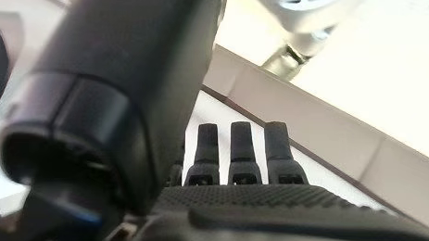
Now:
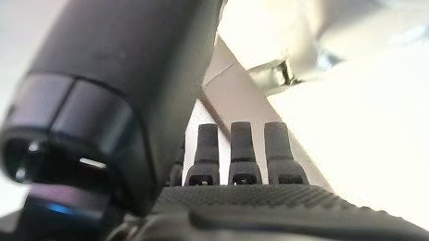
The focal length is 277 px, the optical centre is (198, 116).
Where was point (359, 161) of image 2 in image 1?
[406, 104]
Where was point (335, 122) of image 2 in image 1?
[365, 76]
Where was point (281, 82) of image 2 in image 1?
[294, 64]
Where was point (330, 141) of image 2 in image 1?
[368, 96]
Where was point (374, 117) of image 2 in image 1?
[401, 55]
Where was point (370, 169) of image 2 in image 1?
[420, 106]
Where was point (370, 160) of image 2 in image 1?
[416, 98]
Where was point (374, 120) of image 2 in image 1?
[402, 57]
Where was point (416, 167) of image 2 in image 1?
out of view
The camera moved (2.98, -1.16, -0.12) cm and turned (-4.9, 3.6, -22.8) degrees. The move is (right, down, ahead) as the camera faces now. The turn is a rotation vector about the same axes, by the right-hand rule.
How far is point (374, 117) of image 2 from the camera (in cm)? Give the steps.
Match in image 1: (401, 55)
Lens distortion: small
With the camera's turn undone = (401, 55) rotated by (4.9, -3.6, 22.8) degrees = (389, 112)
Disparity in x = 389 - 374 = 15 px
Pixels from centre = 389 - 198 = 191 px
Depth = (focal length * move right - pixels from centre * move ahead) / disparity = (277 * 2.98 - 191 * (-0.12)) / 15 = (825.46 - (-22.92)) / 15 = 848.38 / 15 = 56.6 cm
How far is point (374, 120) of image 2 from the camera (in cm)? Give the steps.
Match in image 1: (402, 57)
Lens distortion: small
With the camera's turn undone = (402, 57) rotated by (4.9, -3.6, 22.8) degrees = (389, 114)
Disparity in x = 389 - 374 = 15 px
Pixels from centre = 389 - 198 = 191 px
Depth = (focal length * move right - pixels from centre * move ahead) / disparity = (277 * 2.98 - 191 * (-0.12)) / 15 = (825.46 - (-22.92)) / 15 = 848.38 / 15 = 56.6 cm
